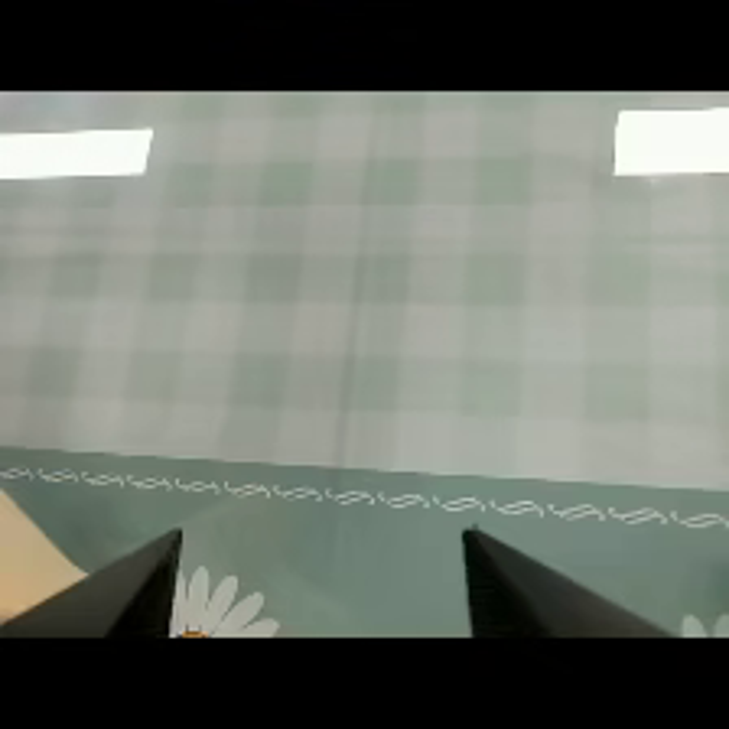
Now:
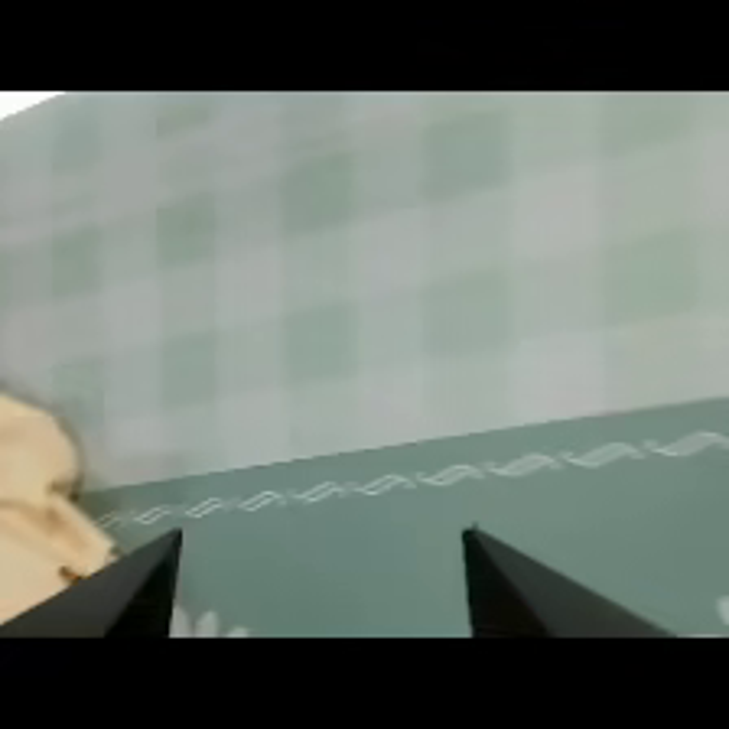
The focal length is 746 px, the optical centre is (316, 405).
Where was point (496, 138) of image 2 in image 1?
[542, 282]
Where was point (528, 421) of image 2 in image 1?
[527, 476]
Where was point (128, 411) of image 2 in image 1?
[203, 402]
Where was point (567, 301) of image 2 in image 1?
[571, 400]
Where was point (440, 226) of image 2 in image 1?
[491, 328]
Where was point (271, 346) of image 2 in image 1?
[339, 380]
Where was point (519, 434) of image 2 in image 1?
[518, 484]
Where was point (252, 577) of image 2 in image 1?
[275, 554]
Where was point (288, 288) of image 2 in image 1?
[364, 342]
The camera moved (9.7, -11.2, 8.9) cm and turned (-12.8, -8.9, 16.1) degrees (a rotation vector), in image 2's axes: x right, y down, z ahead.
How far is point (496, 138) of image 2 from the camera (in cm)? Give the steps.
Same point in image 1: (542, 282)
Lens distortion: small
Without the rotation = (542, 282) rotated by (12.8, 8.9, -16.1) degrees = (623, 3)
Disparity in y = 3 − 138 = -135 px
Pixels from centre = 3 − 405 = -402 px
Depth = (focal length × move down − pixels from centre × move ahead) ÷ disparity = (746 × (-11.2) − (-402) × 8.9) ÷ (-135) = (-8355.2 − (-3577.8)) ÷ (-135) = -4777.4 ÷ (-135) = 35.4 cm
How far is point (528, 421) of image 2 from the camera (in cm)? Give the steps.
Same point in image 1: (527, 476)
Lens distortion: small
Without the rotation = (527, 476) rotated by (12.8, 8.9, -16.1) degrees = (650, 226)
Disparity in y = 226 − 421 = -195 px
Pixels from centre = 226 − 405 = -179 px
Depth = (focal length × move down − pixels from centre × move ahead) ÷ disparity = (746 × (-11.2) − (-179) × 8.9) ÷ (-195) = (-8355.2 − (-1593.1)) ÷ (-195) = -6762.1 ÷ (-195) = 34.7 cm
